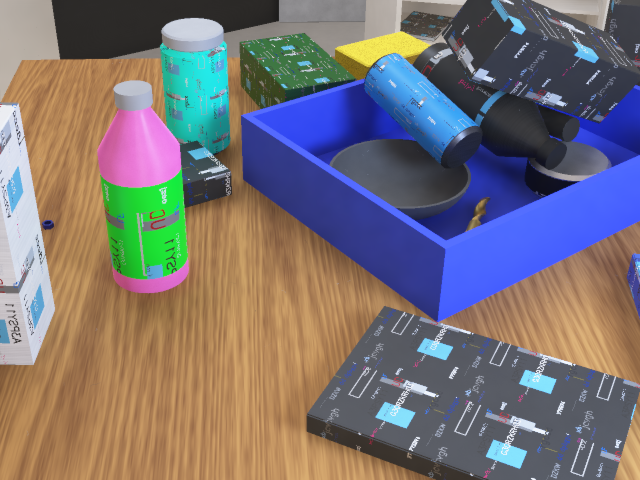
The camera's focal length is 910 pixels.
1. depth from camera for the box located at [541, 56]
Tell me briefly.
Looks like 887 mm.
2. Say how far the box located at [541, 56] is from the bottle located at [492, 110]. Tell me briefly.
Somewhere around 75 mm.
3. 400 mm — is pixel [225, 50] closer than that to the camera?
no
